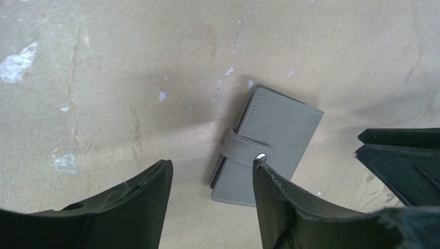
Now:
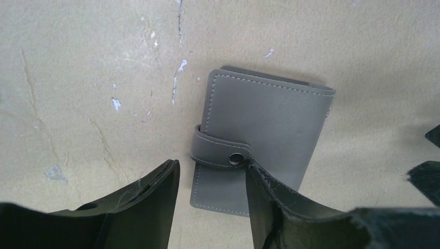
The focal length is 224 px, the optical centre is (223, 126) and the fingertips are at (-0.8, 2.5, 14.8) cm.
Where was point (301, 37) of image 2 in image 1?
[310, 66]
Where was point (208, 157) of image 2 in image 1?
[239, 155]
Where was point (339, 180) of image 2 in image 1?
[310, 171]
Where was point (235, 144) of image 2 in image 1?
[263, 146]
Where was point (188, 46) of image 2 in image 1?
[237, 57]
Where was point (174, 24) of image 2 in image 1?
[231, 38]
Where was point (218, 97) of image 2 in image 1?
[258, 110]
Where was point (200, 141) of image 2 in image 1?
[234, 140]
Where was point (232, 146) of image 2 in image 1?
[260, 148]
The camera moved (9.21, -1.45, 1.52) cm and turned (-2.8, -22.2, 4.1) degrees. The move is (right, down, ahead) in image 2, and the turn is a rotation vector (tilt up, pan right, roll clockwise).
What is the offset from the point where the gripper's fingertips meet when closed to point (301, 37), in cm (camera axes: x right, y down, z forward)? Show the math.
In image 1: (310, 66)
Lens distortion: small
Without the rotation = (310, 66) rotated by (2.8, 22.2, -4.1) degrees = (431, 24)
Disparity in x = 431 - 301 = 130 px
Pixels from centre = 431 - 223 = 208 px
Depth = (focal length × move right - pixels from centre × move ahead) / disparity = (224 × 9.21 - 208 × 1.52) / 130 = (2063.04 - 316.16) / 130 = 1746.88 / 130 = 13.4 cm
Right of the camera = (x - centre x) × depth / focal length = (301 - 223) × 13.4 / 224 = 4.7 cm
Down from the camera = (y - centre y) × depth / focal length = (37 - 126) × 13.4 / 224 = -5.3 cm
From the fingertips = (right, down, depth) - fingertips = (4.7, -5.3, 13.4) - (-0.8, 2.5, 14.8) = (5.5, -7.8, -1.4) cm
Is that point where the fingertips would close? no
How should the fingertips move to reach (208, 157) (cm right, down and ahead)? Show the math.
In image 1: (239, 155)
Lens distortion: small
Without the rotation = (239, 155) rotated by (2.8, 22.2, -4.1) degrees = (335, 142)
Disparity in x = 335 - 208 = 127 px
Pixels from centre = 335 - 223 = 112 px
Depth = (focal length × move right - pixels from centre × move ahead) / disparity = (224 × 9.21 - 112 × 1.52) / 127 = (2063.04 - 170.24) / 127 = 1892.8 / 127 = 14.9 cm
Right of the camera = (x - centre x) × depth / focal length = (208 - 223) × 14.9 / 224 = -1.0 cm
Down from the camera = (y - centre y) × depth / focal length = (157 - 126) × 14.9 / 224 = 2.1 cm
From the fingertips = (right, down, depth) - fingertips = (-1.0, 2.1, 14.9) - (-0.8, 2.5, 14.8) = (-0.2, -0.4, 0.1) cm
Is that point where the fingertips would close? yes
